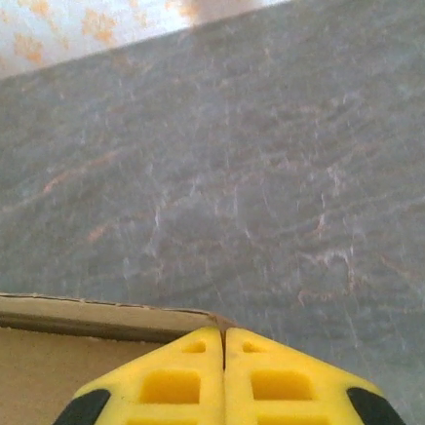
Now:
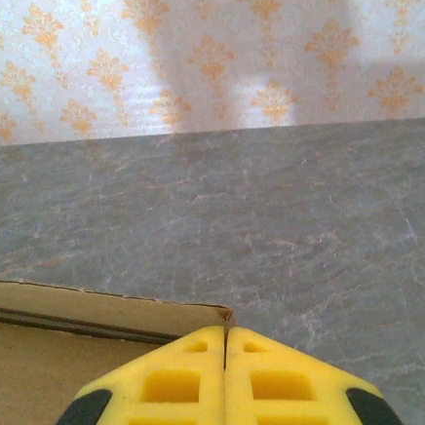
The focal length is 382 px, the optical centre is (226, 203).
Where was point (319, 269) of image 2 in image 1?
[343, 127]
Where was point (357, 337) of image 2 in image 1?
[379, 179]
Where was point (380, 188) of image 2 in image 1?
[406, 41]
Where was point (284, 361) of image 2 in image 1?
on the gripper
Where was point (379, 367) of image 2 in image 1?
[400, 200]
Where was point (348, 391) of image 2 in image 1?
on the gripper
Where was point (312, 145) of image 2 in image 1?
[334, 10]
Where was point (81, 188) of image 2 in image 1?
[114, 94]
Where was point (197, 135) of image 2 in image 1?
[216, 23]
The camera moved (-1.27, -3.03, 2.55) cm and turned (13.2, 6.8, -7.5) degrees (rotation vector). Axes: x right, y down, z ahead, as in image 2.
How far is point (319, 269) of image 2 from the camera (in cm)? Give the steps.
In image 1: (343, 127)
Lens distortion: small
Without the rotation = (343, 127) rotated by (-13.2, -6.8, 7.5) degrees = (296, 229)
Parallax in y = 229 - 269 = -40 px
Pixels from centre = 229 - 203 = 26 px
Depth = (focal length · move down - pixels from centre · move ahead) / parallax = (382 · (-3.03) - 26 · 2.55) / (-40) = (-1157.46 - 66.3) / (-40) = -1223.76 / (-40) = 30.6 cm
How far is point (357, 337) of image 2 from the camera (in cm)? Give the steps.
In image 1: (379, 179)
Lens distortion: small
Without the rotation = (379, 179) rotated by (-13.2, -6.8, 7.5) degrees = (327, 284)
Parallax in y = 284 - 337 = -53 px
Pixels from centre = 284 - 203 = 81 px
Depth = (focal length · move down - pixels from centre · move ahead) / parallax = (382 · (-3.03) - 81 · 2.55) / (-53) = (-1157.46 - 206.55) / (-53) = -1364.01 / (-53) = 25.7 cm
